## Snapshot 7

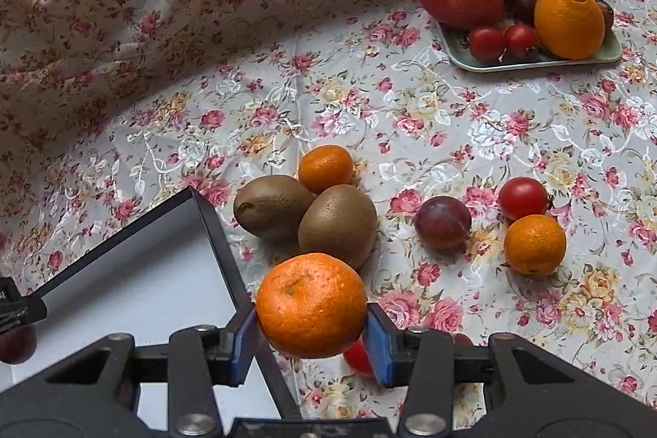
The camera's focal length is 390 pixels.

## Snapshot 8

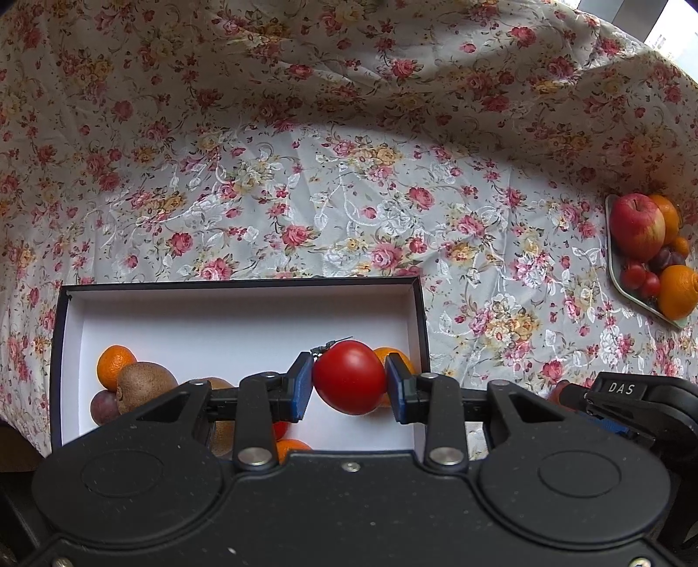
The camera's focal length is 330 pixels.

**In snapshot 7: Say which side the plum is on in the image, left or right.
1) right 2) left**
1

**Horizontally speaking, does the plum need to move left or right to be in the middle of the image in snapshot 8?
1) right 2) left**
1

